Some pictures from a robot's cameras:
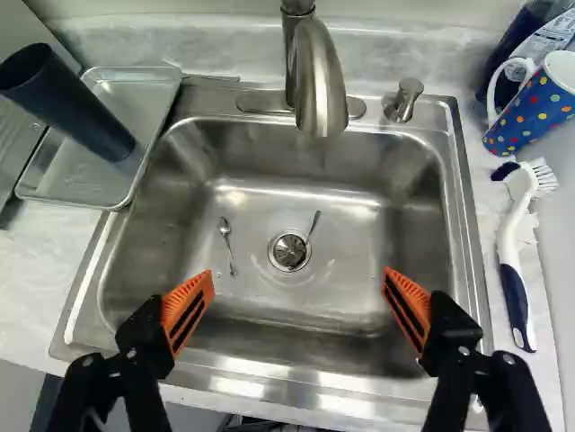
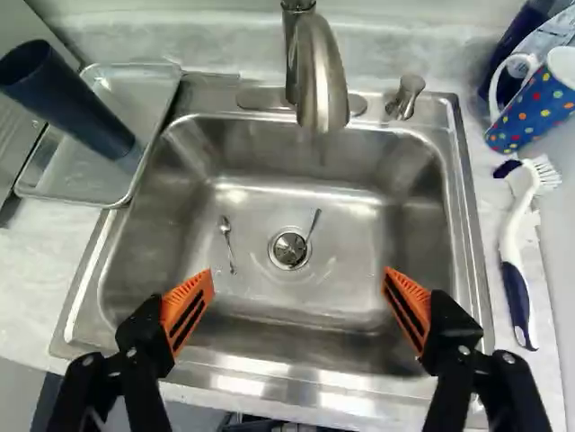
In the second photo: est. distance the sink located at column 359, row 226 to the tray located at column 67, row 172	619 millimetres
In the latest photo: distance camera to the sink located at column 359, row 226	543 millimetres
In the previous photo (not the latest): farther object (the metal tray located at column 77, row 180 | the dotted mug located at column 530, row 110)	the metal tray
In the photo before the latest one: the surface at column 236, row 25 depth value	384 millimetres
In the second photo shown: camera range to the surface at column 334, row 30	373 millimetres
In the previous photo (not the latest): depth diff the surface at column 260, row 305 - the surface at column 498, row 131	138 millimetres
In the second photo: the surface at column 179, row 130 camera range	436 millimetres
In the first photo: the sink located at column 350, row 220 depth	551 millimetres
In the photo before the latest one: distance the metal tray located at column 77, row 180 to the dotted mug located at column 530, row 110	753 millimetres
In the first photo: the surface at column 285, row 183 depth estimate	569 millimetres
